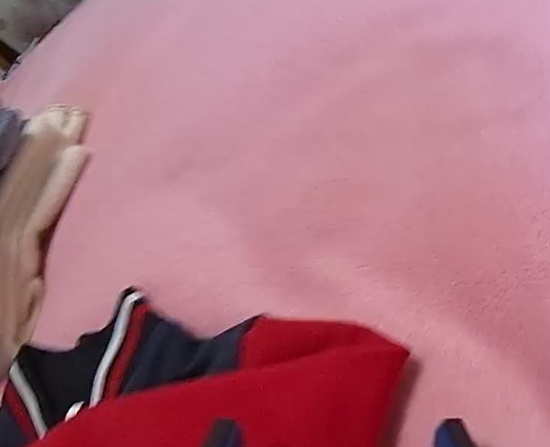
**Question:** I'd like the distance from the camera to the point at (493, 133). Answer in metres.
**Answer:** Estimated at 0.167 m.

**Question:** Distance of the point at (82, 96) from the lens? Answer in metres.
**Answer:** Its depth is about 0.580 m.

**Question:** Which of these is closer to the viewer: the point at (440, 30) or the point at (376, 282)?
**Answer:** Looks like the point at (376, 282).

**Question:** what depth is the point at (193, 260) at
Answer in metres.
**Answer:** It's roughly 0.241 m from the lens.

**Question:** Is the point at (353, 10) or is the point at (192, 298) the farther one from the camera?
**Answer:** The point at (353, 10) is deeper.

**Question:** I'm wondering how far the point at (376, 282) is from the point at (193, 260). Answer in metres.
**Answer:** About 0.107 m apart.

